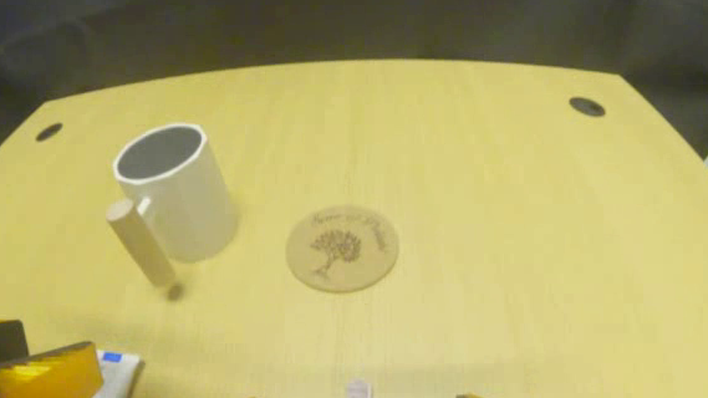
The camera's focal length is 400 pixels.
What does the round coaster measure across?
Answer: Looks like 93 millimetres.
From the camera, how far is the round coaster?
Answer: Roughly 343 millimetres.
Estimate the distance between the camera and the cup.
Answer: The depth is 258 millimetres.
